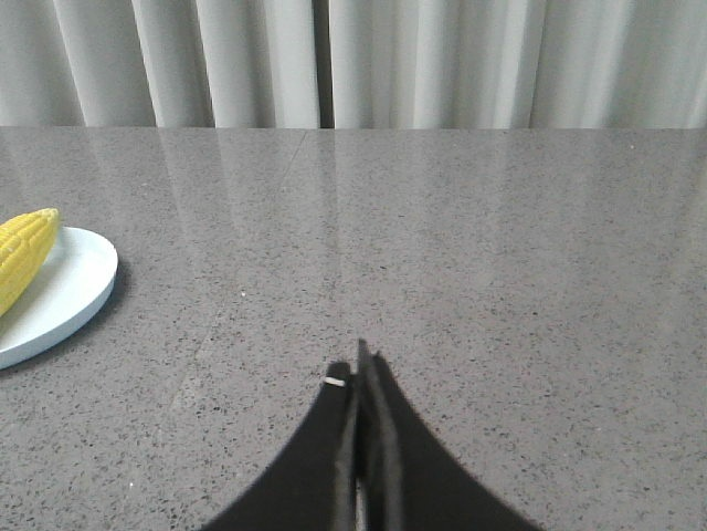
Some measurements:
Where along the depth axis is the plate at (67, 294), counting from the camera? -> 43 cm
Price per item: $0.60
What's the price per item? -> $0.60
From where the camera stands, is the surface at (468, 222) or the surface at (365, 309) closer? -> the surface at (365, 309)
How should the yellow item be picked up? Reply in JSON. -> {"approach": "move left to bring it fully into view, then come from above", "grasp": "across its narrow width", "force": "gentle", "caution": "avoid tipping what it rests on"}
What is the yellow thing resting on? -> A pale, shallow round dish
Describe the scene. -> A speckled grey-brown surface fills most of the view, with pale vertical folds or panels behind it. At the left edge, a shallow pale dish holds something yellow with a bumpy surface, both partly out of frame. Dark gripper parts show at the bottom.
